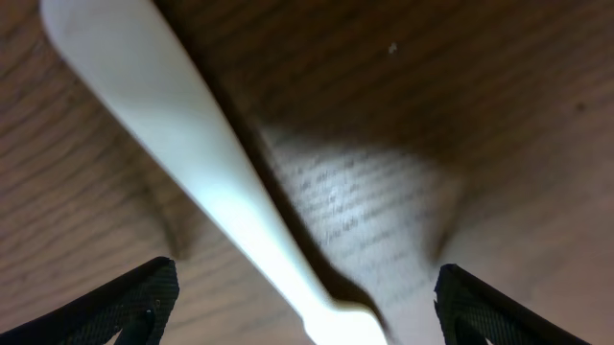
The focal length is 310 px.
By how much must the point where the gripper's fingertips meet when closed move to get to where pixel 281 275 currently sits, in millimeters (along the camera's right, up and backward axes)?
(-7, 3, 1)

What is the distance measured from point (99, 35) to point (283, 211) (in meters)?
0.059

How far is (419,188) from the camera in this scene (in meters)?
0.083

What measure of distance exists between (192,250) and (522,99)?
0.324ft

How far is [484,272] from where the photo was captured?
0.326 feet

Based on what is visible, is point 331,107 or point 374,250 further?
point 374,250

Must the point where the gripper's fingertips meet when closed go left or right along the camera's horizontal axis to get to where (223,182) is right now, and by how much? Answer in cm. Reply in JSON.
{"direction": "left", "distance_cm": 2.0}

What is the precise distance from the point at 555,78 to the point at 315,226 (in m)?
0.068

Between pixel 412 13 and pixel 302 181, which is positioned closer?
pixel 412 13

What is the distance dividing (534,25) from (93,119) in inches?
3.94

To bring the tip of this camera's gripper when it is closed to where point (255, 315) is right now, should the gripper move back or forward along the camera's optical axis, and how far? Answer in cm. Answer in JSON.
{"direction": "forward", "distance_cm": 2.1}

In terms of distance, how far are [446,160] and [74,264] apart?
12.2 centimetres

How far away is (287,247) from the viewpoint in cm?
8.9

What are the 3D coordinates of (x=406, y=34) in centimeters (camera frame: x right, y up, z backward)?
(2.1, 2.8, -6.4)

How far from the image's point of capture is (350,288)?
0.106 metres

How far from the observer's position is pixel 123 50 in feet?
0.207

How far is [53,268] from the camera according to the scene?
0.106 metres

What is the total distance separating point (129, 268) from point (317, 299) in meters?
0.064

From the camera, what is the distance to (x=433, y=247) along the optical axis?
0.310 ft

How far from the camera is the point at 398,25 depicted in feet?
0.206

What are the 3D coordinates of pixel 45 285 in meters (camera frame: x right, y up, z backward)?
(-0.093, -0.041, -0.111)

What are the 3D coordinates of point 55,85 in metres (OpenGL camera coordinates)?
(-0.058, 0.020, -0.072)

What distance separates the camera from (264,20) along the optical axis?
63 millimetres

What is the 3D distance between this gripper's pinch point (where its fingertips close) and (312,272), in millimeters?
5

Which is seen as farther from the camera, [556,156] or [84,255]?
[84,255]
